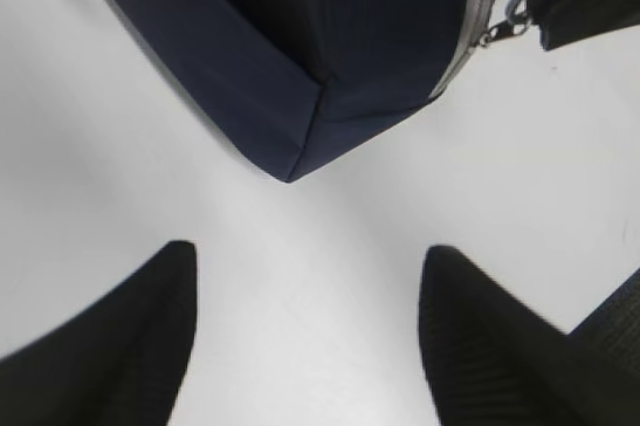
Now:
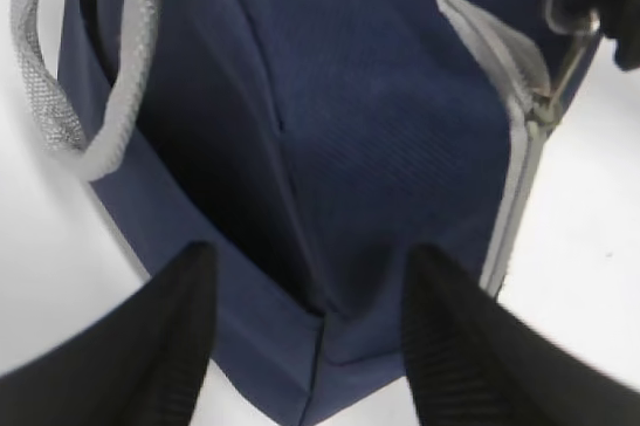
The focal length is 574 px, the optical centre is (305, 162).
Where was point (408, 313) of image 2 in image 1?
on the gripper
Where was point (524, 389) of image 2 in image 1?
on the gripper
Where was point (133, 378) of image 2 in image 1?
on the gripper
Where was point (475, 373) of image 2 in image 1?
on the gripper
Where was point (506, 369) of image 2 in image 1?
on the gripper
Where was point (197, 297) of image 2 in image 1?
on the gripper
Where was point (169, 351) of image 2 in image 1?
on the gripper
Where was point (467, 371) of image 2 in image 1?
on the gripper
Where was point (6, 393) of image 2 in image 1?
on the gripper
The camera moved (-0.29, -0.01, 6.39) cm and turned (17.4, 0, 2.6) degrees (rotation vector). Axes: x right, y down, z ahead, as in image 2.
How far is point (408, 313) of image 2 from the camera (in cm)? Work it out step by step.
Same point in image 1: it moves with the camera, so can't triangulate
Depth by eye ≈ 11.5 cm
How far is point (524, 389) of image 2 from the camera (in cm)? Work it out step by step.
Same point in image 1: it moves with the camera, so can't triangulate
Depth by eye ≈ 6.9 cm
